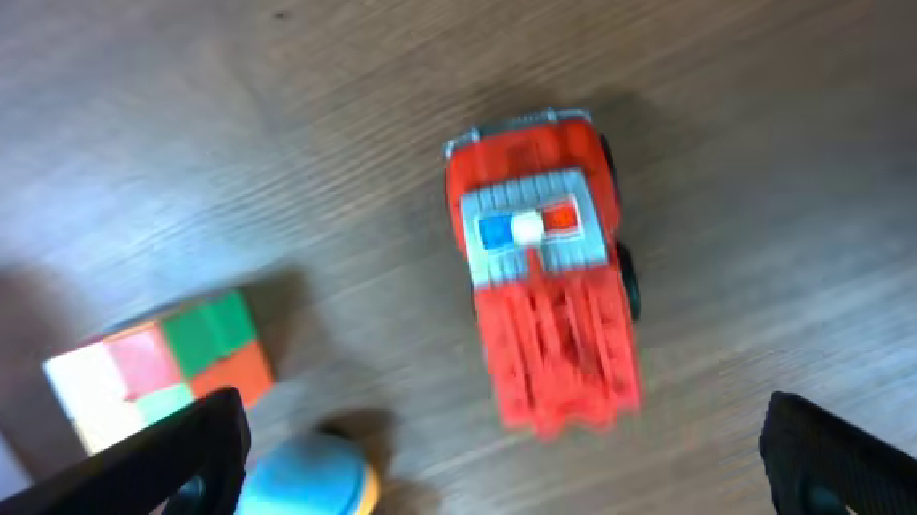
So is the coloured cube at x=161, y=363 left of the fingers, or right of them?
Answer: Left.
So is the red toy truck at x=546, y=291 left of the fingers, or right of them?
Answer: Right.
Distance from the jaw tips to the red toy truck at x=546, y=291 along the approach axis?
Answer: Approx. 5.7cm.
Would the hand remain short of the coloured cube at x=161, y=363 following a 4cm forward move along its axis?
Answer: Yes.
